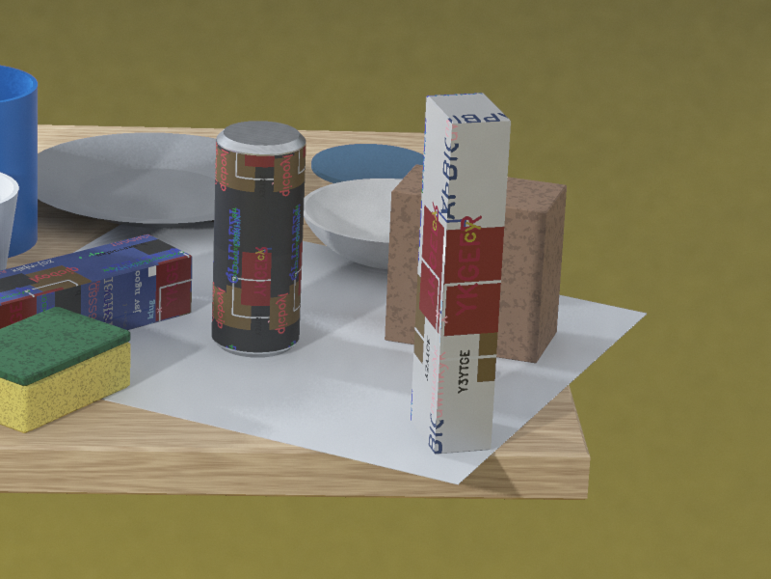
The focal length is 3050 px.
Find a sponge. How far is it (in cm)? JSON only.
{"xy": [59, 367], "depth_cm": 171.8}
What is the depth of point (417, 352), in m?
1.726
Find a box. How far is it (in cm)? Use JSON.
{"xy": [460, 271], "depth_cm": 167.0}
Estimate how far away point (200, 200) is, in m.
2.066
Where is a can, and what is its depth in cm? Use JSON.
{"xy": [258, 238], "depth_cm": 179.4}
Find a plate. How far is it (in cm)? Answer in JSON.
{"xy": [132, 179], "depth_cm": 210.0}
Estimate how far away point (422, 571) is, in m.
3.010
